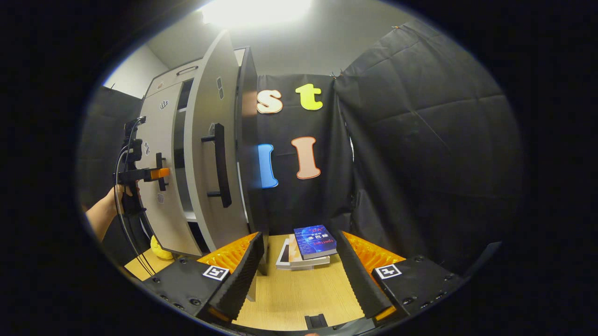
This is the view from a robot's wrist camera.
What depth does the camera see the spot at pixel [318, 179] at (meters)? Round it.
1.00 metres from the camera.

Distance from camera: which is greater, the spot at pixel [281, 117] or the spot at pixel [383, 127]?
The spot at pixel [281, 117] is farther.

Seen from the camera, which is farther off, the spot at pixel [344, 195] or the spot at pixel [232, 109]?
The spot at pixel [344, 195] is farther.

